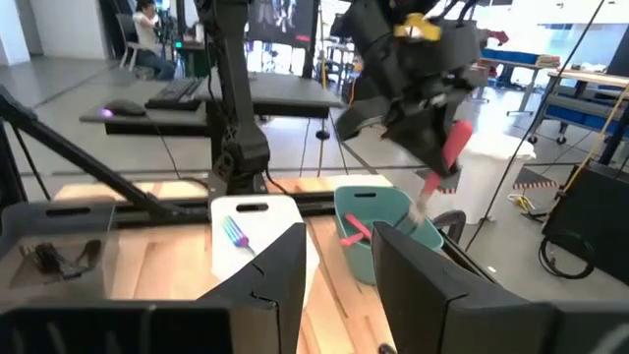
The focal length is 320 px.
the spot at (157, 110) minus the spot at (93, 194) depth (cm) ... 36.9
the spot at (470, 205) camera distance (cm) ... 230.2
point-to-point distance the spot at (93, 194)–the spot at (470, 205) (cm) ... 230.6
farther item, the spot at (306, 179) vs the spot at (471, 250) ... spot at (471, 250)
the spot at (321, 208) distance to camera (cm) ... 67.2
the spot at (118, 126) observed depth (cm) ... 92.9
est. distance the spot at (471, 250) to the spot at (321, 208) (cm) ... 175.8
